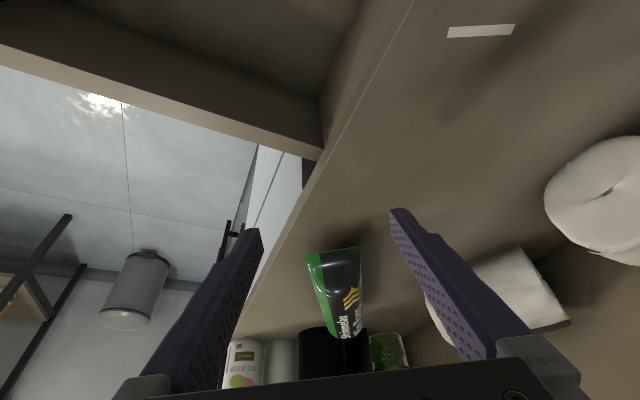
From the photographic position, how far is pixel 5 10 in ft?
0.640

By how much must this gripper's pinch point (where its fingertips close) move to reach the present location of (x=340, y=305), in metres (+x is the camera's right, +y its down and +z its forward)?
(0.017, 0.085, 0.097)

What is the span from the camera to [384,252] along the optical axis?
298 mm

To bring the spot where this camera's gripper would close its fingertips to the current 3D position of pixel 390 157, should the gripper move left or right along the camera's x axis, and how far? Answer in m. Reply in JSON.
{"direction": "right", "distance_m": 0.051}

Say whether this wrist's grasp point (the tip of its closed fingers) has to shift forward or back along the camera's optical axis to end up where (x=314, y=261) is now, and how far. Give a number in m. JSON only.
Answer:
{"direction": "forward", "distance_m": 0.090}

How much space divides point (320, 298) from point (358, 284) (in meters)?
0.042

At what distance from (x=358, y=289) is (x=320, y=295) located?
3.8 cm

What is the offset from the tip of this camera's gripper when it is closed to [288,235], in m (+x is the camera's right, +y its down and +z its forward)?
(-0.034, 0.016, 0.098)

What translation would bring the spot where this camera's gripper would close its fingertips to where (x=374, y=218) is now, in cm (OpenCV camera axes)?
(4.9, -0.1, 8.8)

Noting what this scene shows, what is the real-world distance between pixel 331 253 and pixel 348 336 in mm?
145

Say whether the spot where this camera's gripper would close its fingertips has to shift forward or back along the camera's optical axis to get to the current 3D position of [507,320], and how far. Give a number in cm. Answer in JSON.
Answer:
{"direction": "back", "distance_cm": 9.3}

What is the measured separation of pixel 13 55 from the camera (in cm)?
17.6

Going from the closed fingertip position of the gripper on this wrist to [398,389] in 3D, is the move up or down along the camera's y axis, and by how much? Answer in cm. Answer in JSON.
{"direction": "down", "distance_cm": 1.7}

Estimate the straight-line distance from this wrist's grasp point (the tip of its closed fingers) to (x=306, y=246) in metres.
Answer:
0.118

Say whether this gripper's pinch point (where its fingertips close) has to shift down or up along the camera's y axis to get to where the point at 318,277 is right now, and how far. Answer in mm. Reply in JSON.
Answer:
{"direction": "down", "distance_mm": 55}

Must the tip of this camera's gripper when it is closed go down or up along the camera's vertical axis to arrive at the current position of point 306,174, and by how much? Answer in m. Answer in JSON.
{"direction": "up", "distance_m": 0.044}

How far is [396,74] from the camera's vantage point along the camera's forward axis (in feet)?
0.528

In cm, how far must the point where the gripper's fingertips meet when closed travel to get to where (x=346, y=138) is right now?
6.8

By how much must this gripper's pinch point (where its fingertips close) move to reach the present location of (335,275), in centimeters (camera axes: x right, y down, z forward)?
(1.2, 5.3, 8.8)

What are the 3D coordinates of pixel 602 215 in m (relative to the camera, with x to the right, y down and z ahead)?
(0.200, 0.011, 0.191)
